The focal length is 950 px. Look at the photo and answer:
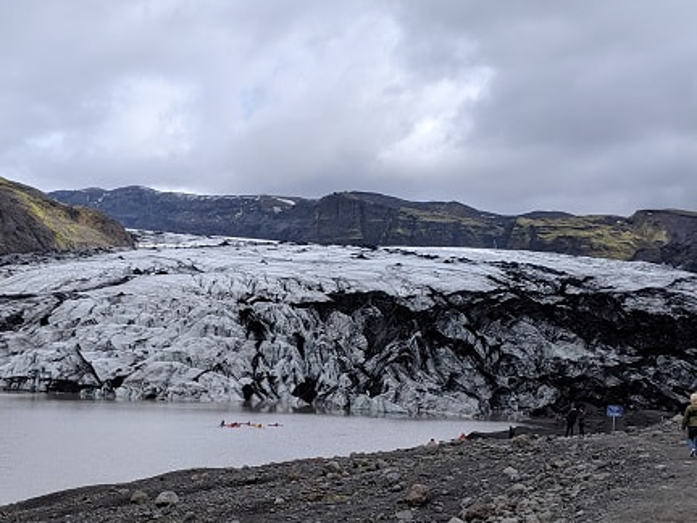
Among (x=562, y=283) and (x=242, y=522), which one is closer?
(x=242, y=522)

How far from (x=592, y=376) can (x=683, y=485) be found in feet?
154

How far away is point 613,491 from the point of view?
1044 centimetres

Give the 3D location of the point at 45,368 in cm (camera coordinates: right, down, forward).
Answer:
(-1880, 667, 5785)

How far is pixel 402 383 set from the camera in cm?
5655

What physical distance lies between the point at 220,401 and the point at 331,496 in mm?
43824

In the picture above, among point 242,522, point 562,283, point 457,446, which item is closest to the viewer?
point 242,522

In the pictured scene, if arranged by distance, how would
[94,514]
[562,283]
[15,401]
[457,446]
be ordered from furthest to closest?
1. [562,283]
2. [15,401]
3. [457,446]
4. [94,514]

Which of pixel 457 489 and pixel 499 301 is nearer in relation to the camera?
pixel 457 489

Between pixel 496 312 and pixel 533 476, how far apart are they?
48.7 m

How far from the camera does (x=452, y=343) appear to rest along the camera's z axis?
59078 mm

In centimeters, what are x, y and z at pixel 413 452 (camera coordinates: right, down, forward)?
(120, 354, 1770)

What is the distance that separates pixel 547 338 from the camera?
5941 cm

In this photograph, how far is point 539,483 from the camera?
11.6m

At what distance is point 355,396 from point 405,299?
8174 mm

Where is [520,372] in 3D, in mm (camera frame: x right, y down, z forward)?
(10168, 6600, 57555)

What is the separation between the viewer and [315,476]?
14277 mm

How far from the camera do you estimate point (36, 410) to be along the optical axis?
43892mm

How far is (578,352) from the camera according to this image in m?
58.4

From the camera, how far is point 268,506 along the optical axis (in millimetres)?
12184

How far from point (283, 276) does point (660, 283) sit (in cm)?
2999

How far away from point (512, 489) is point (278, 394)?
46.9 meters

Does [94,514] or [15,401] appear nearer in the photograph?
[94,514]
